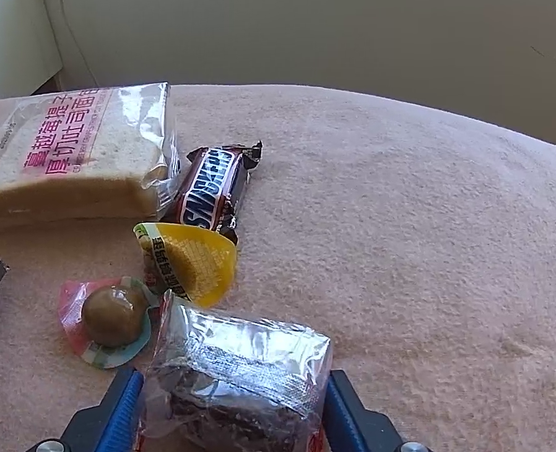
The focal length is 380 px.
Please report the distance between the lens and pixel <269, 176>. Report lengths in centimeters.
20.6 cm

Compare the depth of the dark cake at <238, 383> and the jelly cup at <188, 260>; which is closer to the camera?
the dark cake

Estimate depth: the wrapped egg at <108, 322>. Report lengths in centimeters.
12.9 cm

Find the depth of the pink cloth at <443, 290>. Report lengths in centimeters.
15.7 cm

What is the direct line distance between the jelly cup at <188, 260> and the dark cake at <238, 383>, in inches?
2.1 in

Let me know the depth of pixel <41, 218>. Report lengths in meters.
0.173 m

